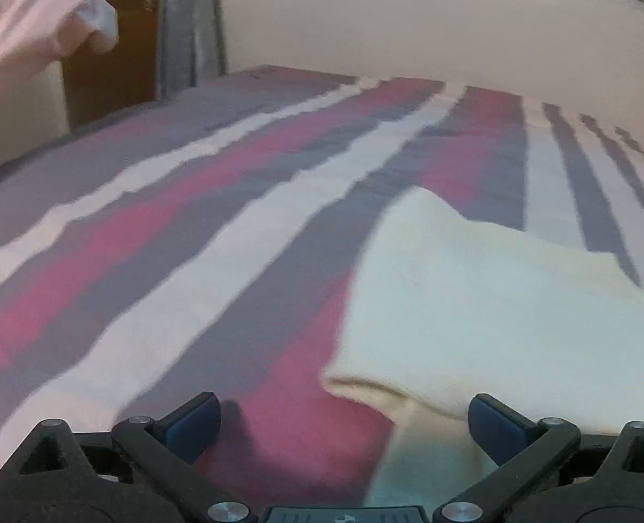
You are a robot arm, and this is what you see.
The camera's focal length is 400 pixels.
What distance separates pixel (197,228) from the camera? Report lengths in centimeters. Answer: around 28.3 centimetres
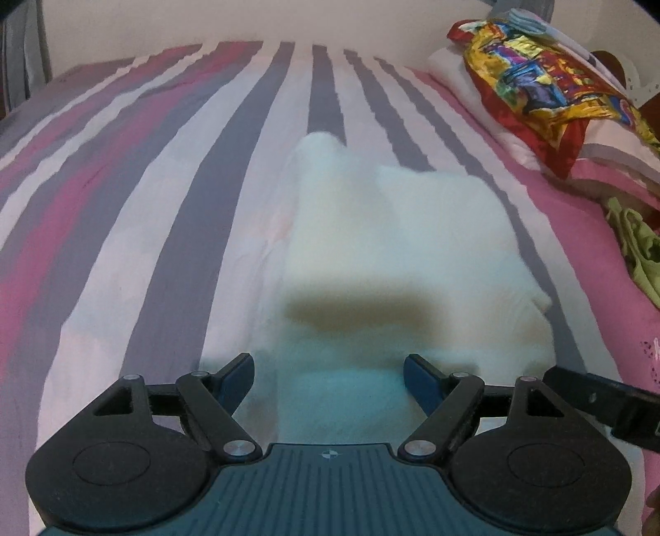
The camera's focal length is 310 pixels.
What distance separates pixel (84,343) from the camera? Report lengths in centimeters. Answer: around 13.8 centimetres
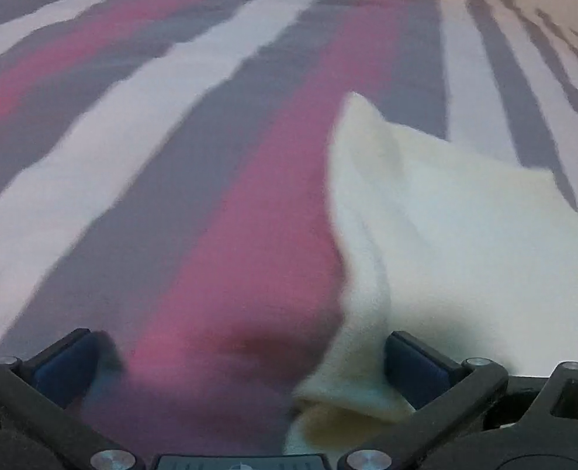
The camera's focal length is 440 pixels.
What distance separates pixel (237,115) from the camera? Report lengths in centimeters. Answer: around 23.9 centimetres
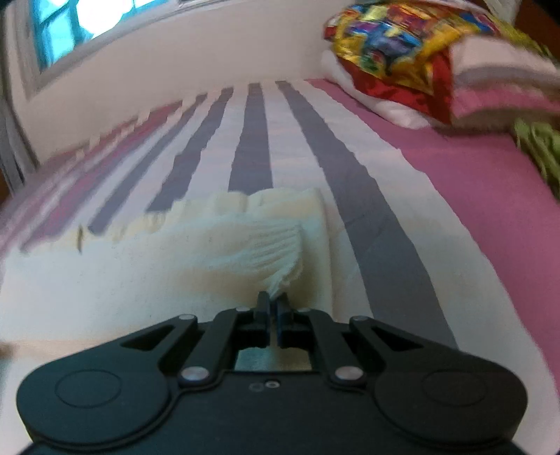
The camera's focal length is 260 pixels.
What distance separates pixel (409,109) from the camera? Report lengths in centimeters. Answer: around 36.5 centimetres
